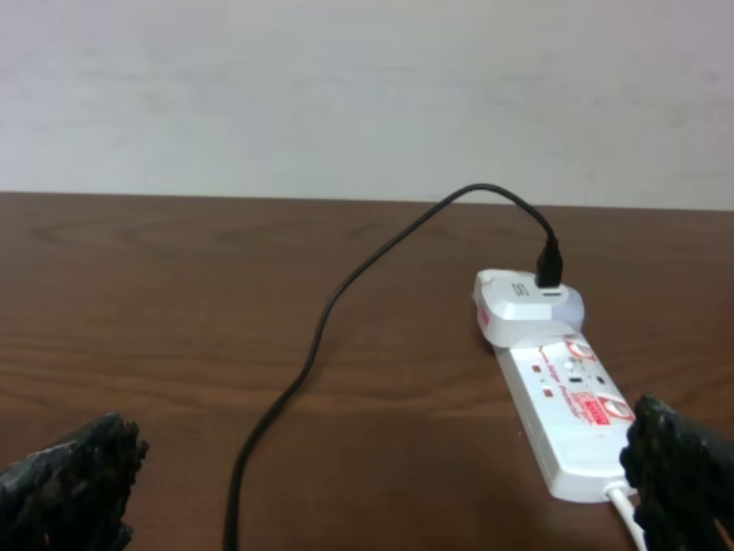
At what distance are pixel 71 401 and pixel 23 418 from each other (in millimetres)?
27

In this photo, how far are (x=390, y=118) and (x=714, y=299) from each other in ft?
1.248

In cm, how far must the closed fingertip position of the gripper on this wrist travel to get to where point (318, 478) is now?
20.7

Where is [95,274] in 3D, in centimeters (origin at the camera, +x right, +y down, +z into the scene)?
(-25.1, -0.1, 45.7)

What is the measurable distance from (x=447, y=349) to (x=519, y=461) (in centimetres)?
10.6

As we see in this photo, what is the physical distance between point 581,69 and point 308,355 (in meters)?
0.448

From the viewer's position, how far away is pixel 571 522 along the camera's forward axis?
265 millimetres

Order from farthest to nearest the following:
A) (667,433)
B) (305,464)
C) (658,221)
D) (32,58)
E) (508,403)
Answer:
1. (658,221)
2. (32,58)
3. (508,403)
4. (305,464)
5. (667,433)

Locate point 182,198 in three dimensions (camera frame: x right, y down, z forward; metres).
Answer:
(-0.228, -0.096, 0.614)

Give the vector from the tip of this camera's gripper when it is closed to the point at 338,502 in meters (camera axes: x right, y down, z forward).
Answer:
(-0.015, 0.089, 0.175)

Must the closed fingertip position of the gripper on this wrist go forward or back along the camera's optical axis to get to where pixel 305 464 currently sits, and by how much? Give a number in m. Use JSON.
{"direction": "forward", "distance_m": 0.196}

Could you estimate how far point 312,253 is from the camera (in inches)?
19.99

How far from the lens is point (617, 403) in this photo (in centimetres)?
30.7

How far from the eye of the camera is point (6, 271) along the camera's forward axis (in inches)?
17.85

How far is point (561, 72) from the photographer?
554mm

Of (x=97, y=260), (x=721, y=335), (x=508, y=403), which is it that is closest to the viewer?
(x=508, y=403)

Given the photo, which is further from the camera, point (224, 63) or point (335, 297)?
point (224, 63)

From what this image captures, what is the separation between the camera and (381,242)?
53.4cm

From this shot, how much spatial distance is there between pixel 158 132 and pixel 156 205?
8.5 centimetres

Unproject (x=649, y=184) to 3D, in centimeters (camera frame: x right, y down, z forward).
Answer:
(35.9, -11.6, 62.7)

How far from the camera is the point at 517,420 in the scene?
1.071 ft

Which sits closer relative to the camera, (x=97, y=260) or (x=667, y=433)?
(x=667, y=433)

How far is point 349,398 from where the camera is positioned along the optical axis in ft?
1.106

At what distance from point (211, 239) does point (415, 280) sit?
8.64 inches

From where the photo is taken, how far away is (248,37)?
52.6 cm

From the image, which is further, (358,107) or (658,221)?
(658,221)

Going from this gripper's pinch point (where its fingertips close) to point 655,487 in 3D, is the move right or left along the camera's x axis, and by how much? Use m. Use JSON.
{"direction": "right", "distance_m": 0.051}
